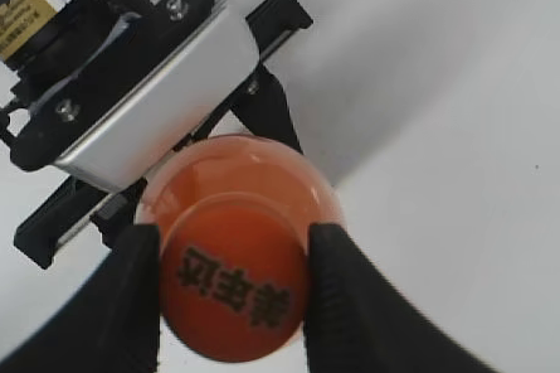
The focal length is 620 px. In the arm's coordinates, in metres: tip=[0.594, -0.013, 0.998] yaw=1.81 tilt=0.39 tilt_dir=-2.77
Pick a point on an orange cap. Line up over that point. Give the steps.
Orange cap: pixel (235, 284)
Going straight down, the gripper lands at: (236, 272)
Error right in the image: about 0.001 m
Error up in the image: about 0.001 m
Image right, in the arm's axes = (cos(yaw), sin(yaw)) = (cos(1.81), sin(1.81)) = (-0.237, 0.972)
Image up, in the arm's axes = (-sin(yaw), cos(yaw)) = (-0.972, -0.237)
Move = error right * image right + error up * image up = 0.001 * (-0.237, 0.972) + 0.001 * (-0.972, -0.237) = (-0.001, 0.001) m
Goal = tip + move = (0.594, -0.013) + (-0.001, 0.001) = (0.593, -0.012) m
Length of the move = sqrt((-0.001)^2 + 0.001^2) = 0.001 m
Lined up to begin with (within 0.02 m)? 0.001 < 0.02, so yes
